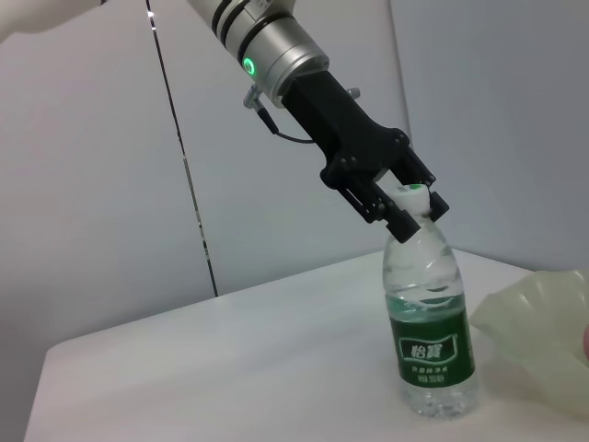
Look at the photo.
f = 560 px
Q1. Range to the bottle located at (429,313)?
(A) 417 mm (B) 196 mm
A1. (A) 417 mm

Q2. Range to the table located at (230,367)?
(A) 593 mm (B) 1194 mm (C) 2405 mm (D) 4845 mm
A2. (A) 593 mm

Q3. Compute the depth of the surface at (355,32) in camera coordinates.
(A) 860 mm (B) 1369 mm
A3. (A) 860 mm

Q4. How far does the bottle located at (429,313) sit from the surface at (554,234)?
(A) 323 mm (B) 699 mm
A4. (A) 323 mm

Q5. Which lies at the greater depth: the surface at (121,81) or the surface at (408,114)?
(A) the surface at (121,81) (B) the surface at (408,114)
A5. (B) the surface at (408,114)

